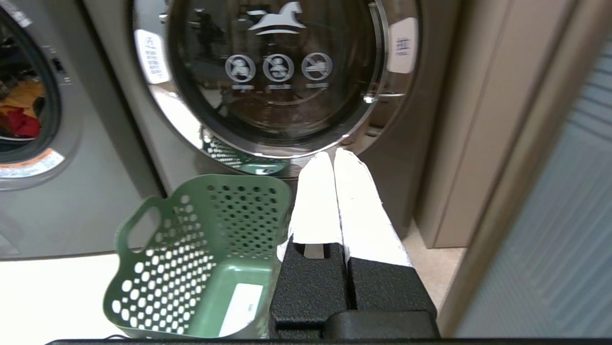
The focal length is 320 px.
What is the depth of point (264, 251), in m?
0.873
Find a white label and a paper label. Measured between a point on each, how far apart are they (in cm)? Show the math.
White label: at (149, 42), depth ≈ 56.9 cm
Paper label: at (404, 29), depth ≈ 55.9 cm
Gap across the image ≈ 46.1 cm
Depth gap = 56.9 - 55.9 = 1.0 cm
Straight-line distance = sqrt(gap across the image^2 + depth gap^2) = sqrt(46.1^2 + 1.0^2) = 46.1 cm
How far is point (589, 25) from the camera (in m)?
0.226
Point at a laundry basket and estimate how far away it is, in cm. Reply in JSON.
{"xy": [192, 285], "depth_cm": 77.8}
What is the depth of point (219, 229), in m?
0.843
